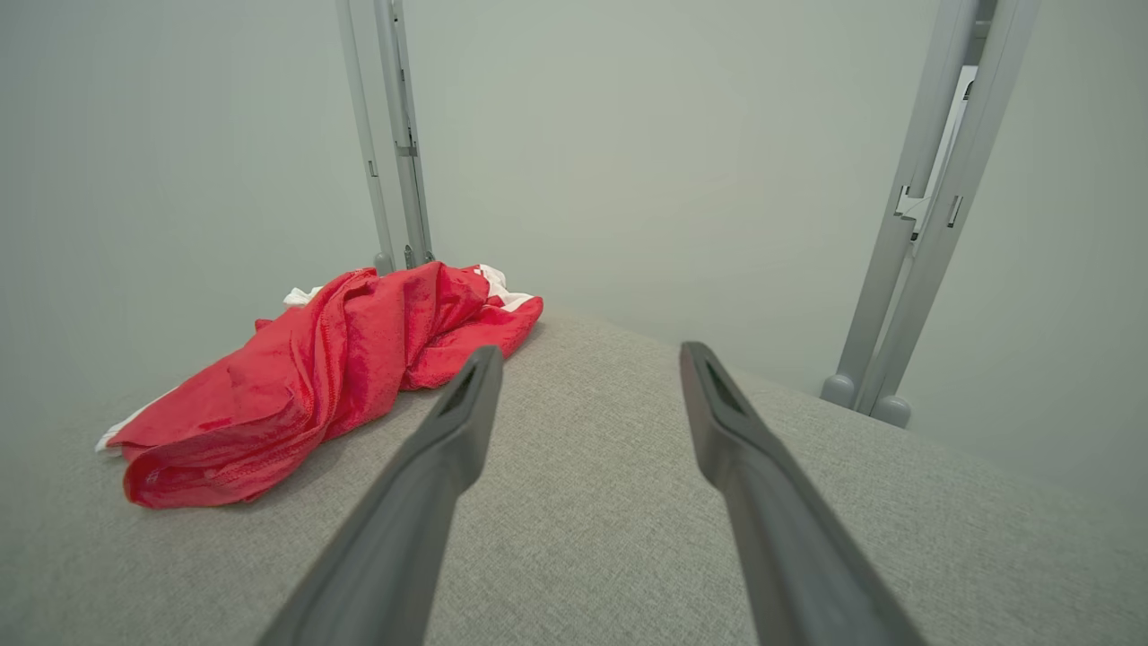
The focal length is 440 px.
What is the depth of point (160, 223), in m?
0.763
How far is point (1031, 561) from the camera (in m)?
0.219
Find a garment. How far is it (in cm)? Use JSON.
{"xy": [331, 369], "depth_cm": 30.2}
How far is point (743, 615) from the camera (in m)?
0.193
